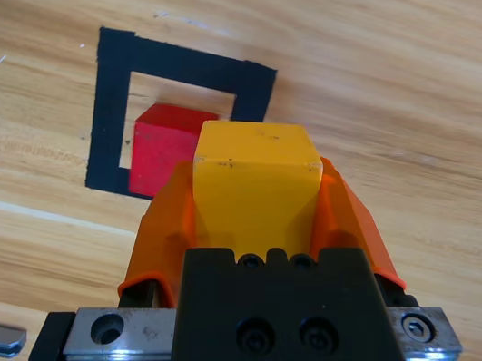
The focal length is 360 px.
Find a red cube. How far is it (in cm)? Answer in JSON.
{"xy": [166, 136], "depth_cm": 17.7}
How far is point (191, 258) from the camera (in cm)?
8.0
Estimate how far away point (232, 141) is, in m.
0.125
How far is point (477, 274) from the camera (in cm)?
24.8
